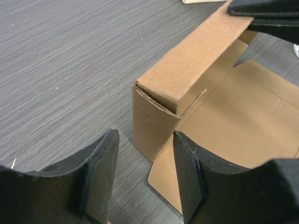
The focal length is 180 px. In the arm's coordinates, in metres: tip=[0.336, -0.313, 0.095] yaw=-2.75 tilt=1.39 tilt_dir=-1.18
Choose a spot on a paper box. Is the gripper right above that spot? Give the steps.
Paper box: at (173, 79)
Going straight down, the gripper lands at: (145, 135)
Gap right in the picture ≈ 0.014 m
Gap up in the picture ≈ 0.011 m
Picture right, in the arm's axes = (cos(yaw), sin(yaw)) = (cos(-2.75), sin(-2.75)) = (-0.924, -0.382)
Picture up, in the arm's axes = (-sin(yaw), cos(yaw)) = (0.382, -0.924)
Move = gap right × picture right + gap up × picture up = 0.014 × (-0.924, -0.382) + 0.011 × (0.382, -0.924) = (-0.009, -0.016) m
Goal = tip + move = (0.336, -0.313) + (-0.009, -0.016) = (0.327, -0.329) m
Length of the move = √((-0.009)² + (-0.016)²) = 0.018 m
Lined up (within 0.02 m)? 0.018 < 0.02, so yes
